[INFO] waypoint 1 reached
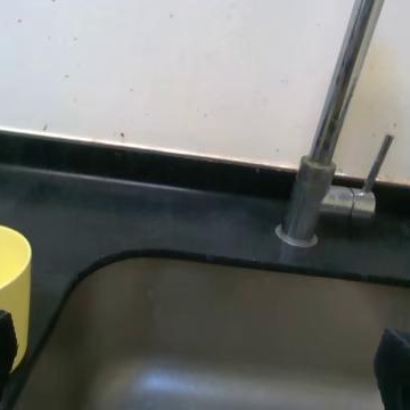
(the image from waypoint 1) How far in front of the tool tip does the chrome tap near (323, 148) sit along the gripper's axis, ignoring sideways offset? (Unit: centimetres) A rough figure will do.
26 cm ahead.
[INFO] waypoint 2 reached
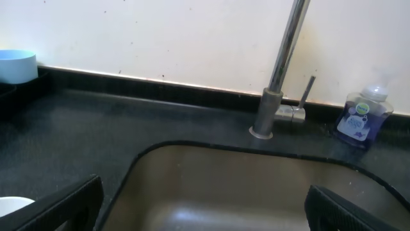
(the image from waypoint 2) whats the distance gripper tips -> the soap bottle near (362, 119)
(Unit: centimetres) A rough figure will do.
Distance is 39 cm.
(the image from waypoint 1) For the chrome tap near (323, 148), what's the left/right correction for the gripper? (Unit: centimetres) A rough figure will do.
Probably 10 cm right.
